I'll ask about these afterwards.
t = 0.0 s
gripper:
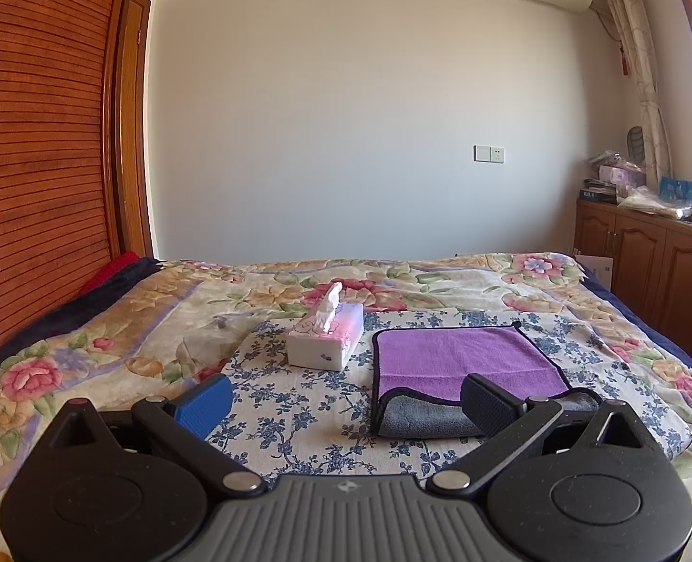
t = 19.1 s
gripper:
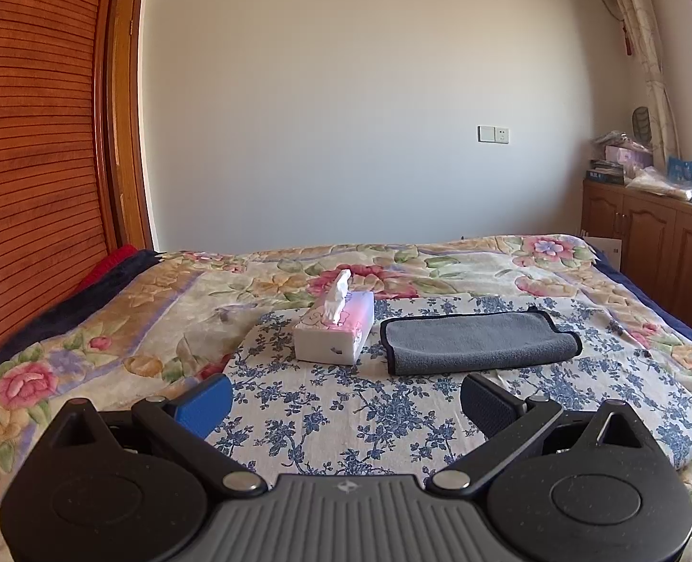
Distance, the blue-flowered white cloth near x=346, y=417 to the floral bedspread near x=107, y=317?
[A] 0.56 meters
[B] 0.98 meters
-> A
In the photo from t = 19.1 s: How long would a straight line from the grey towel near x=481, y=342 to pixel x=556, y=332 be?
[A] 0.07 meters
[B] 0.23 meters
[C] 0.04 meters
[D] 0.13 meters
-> D
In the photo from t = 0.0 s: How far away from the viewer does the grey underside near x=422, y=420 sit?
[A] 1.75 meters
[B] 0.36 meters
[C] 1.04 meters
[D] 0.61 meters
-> B
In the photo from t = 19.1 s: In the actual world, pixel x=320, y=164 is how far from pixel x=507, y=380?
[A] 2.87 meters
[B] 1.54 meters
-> B
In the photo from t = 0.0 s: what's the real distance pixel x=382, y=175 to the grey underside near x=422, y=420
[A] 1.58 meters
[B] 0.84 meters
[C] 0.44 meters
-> A
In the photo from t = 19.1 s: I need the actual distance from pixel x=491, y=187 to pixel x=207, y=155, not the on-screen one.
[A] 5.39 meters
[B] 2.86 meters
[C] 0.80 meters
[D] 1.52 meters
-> D
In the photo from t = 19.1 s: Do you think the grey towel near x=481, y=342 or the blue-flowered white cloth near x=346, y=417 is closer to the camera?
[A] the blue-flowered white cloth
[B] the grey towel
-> A
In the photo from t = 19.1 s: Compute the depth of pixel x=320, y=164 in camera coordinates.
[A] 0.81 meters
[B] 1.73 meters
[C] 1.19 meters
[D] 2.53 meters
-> B
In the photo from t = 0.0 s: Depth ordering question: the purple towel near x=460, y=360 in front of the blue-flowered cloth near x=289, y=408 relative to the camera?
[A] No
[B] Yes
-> A
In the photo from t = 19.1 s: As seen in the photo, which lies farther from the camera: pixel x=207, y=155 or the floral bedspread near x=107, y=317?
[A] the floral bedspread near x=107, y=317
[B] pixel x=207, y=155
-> B
